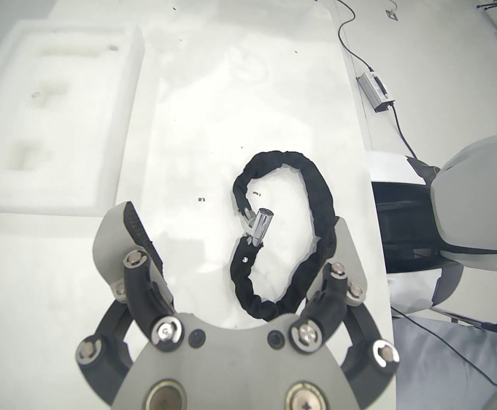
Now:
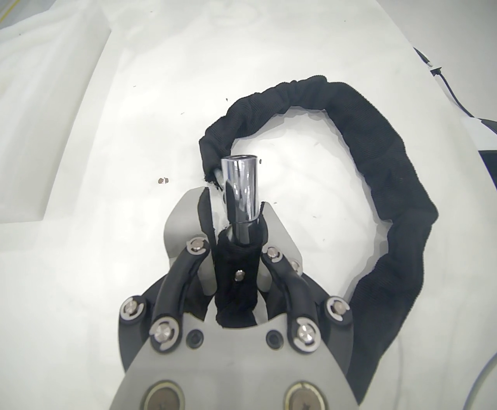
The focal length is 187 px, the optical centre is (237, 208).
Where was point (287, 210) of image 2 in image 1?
[272, 226]
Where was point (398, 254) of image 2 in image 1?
[319, 253]
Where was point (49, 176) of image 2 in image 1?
[114, 184]
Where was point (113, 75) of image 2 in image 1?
[155, 103]
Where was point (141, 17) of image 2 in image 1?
[172, 43]
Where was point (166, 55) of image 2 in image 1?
[198, 96]
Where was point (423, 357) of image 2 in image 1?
hidden
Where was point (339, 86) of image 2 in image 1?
[309, 162]
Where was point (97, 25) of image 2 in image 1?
[137, 46]
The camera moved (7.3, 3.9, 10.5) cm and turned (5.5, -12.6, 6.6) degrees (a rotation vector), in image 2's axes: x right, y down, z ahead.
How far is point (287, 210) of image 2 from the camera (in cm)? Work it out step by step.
Match in image 1: (272, 226)
Lens distortion: small
Corrected for the turn = (272, 226) rotated by (-5.5, 12.6, -6.6) degrees = (321, 239)
Shift in x = 321 - 287 = 34 px
Pixels from centre = 321 - 237 = 84 px
Depth = (focal length * move right - pixels from centre * move ahead) / shift = (187 * 7.3 - 84 * 10.5) / 34 = (1365.1 - 882) / 34 = 483.1 / 34 = 14.2 cm
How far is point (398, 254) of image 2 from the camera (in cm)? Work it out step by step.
Match in image 1: (319, 253)
Lens distortion: too large to triangulate
Estimated depth ≈ 10.6 cm
